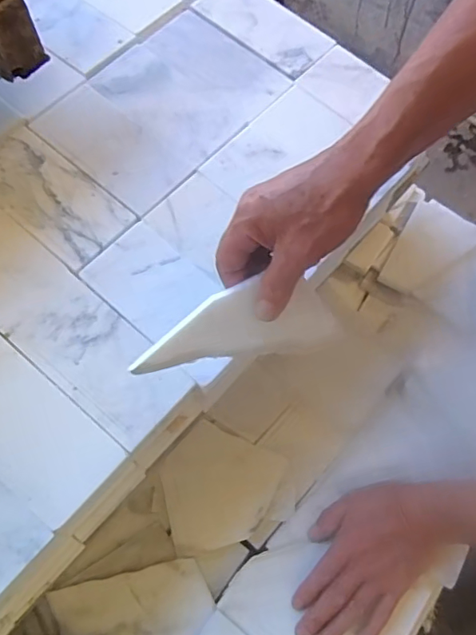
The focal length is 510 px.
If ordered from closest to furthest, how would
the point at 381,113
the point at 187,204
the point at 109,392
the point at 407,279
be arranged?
the point at 381,113
the point at 109,392
the point at 187,204
the point at 407,279

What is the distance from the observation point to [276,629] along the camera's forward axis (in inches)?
18.19

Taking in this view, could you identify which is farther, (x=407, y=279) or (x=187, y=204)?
(x=407, y=279)

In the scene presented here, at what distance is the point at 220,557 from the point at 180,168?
1.260ft

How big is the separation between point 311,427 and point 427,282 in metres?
0.24

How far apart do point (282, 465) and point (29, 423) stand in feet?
0.88

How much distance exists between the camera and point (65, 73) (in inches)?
20.96

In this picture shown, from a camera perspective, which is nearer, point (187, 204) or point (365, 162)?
point (365, 162)

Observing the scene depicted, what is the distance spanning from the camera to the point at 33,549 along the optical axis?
1.183ft

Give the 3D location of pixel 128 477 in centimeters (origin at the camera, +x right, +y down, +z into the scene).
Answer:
(-9.4, 13.8, 43.6)

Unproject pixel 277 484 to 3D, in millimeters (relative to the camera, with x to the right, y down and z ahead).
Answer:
(42, 178, 538)

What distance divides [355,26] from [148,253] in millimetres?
1416

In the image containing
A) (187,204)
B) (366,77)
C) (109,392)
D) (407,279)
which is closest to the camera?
(109,392)

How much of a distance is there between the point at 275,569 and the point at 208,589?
67 millimetres

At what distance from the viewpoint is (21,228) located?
0.46 metres

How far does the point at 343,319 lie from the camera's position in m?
0.63

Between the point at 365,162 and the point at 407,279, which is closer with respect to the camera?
the point at 365,162

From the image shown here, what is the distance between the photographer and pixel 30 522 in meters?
0.37

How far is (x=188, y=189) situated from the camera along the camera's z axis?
48.5cm

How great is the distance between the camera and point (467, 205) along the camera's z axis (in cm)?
142.0

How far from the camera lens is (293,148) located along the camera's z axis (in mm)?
510

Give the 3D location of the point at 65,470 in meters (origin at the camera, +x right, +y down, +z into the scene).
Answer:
(-0.130, 0.115, 0.385)

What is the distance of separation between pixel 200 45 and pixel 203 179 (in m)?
0.17
